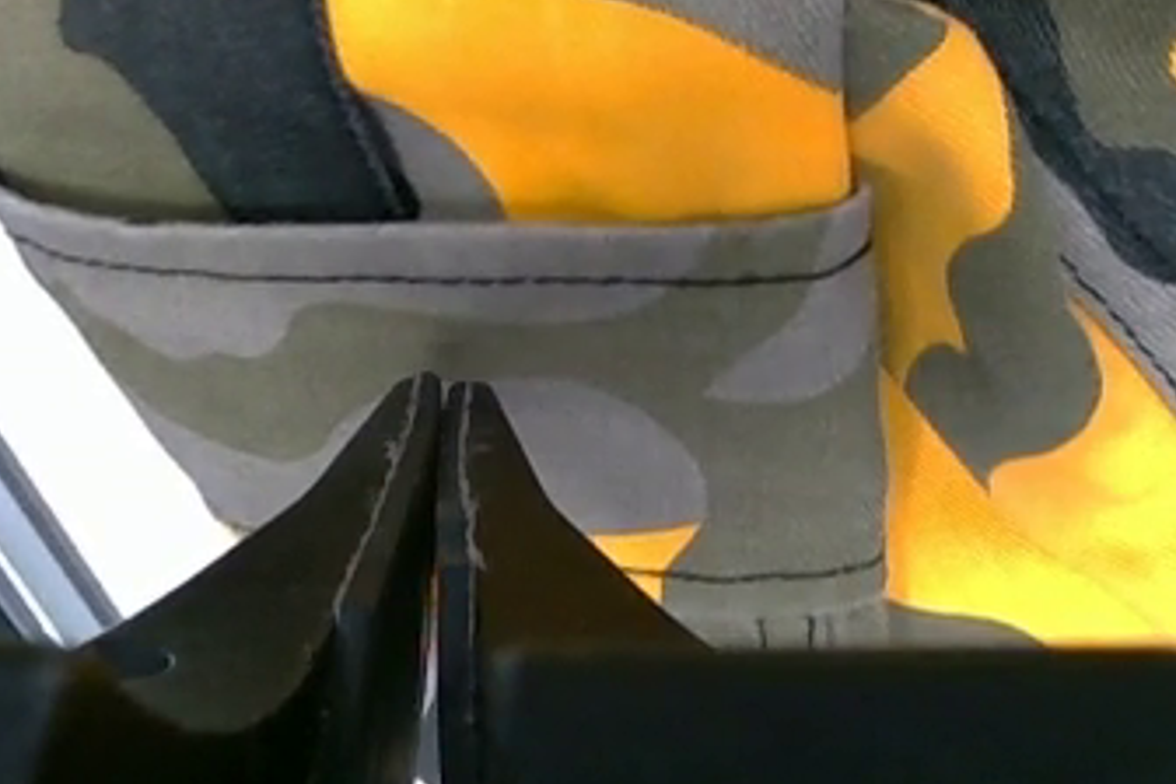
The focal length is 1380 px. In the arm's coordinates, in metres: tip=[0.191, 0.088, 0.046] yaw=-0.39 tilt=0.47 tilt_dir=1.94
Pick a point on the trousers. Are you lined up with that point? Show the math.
Trousers: at (533, 313)
Going straight down, the gripper lands at: (463, 378)
Error right in the image: about 0.008 m
Error up in the image: about 0.011 m
Image right, in the arm's axes = (cos(yaw), sin(yaw)) = (cos(-0.39), sin(-0.39)) = (0.925, -0.380)
Image up, in the arm's axes = (-sin(yaw), cos(yaw)) = (0.380, 0.925)
Move = error right * image right + error up * image up = 0.008 * (0.925, -0.380) + 0.011 * (0.380, 0.925) = (0.012, 0.007) m
New position = tip + move = (0.191, 0.088) + (0.012, 0.007) = (0.203, 0.095) m
Length of the move = sqrt(0.012^2 + 0.007^2) = 0.014 m
Lined up (within 0.02 m)? 0.014 < 0.02, so yes
